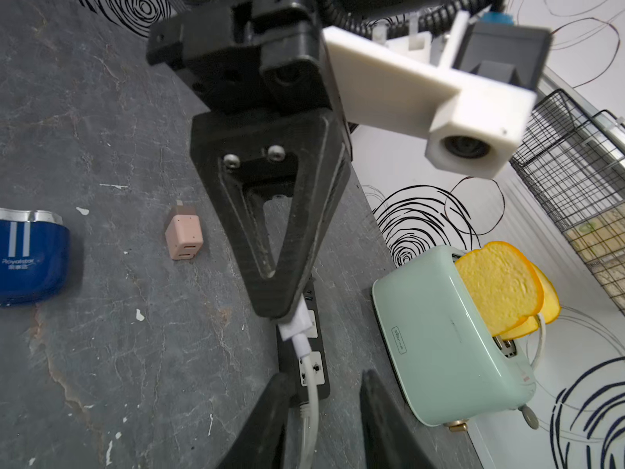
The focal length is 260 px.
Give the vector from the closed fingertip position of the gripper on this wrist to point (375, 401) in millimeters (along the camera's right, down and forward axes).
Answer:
(13, -5, -20)

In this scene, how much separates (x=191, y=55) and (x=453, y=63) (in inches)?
3.79

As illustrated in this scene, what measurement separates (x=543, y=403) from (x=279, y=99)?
0.610 m

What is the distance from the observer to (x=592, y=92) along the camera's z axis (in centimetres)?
41.6

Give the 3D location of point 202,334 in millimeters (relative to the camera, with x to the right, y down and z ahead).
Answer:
(-116, 99, 284)

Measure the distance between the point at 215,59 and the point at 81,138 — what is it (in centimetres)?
32.4

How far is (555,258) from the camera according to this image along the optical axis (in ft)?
1.433

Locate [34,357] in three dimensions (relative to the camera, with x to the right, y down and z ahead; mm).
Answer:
(-206, 85, 206)

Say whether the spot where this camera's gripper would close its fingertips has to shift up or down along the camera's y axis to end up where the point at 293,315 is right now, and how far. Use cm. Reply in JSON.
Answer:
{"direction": "up", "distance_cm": 2.0}

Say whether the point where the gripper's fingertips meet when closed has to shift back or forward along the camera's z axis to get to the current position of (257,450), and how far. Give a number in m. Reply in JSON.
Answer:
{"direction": "back", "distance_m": 0.033}

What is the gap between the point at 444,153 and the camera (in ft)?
0.369

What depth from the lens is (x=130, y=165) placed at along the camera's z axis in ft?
1.096

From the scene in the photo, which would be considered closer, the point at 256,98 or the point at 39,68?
the point at 256,98

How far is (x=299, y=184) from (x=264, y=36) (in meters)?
0.047

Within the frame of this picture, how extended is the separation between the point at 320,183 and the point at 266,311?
53mm

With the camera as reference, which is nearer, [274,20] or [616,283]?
[274,20]

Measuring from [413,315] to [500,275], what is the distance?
131 mm

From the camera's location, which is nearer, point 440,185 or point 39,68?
point 39,68

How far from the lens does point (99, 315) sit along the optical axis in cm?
24.1

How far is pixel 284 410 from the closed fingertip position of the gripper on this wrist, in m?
0.018

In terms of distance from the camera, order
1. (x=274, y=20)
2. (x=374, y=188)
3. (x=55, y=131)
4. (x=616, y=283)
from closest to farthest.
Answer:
(x=274, y=20) < (x=616, y=283) < (x=55, y=131) < (x=374, y=188)

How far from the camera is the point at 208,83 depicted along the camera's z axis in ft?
0.336

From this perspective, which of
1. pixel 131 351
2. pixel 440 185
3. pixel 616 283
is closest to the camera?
pixel 131 351

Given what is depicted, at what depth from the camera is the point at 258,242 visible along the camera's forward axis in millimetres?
119

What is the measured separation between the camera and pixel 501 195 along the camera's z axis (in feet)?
1.661

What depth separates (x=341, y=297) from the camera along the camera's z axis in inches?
17.61

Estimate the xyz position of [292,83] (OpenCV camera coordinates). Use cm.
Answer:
(-0.7, -4.8, 8.9)
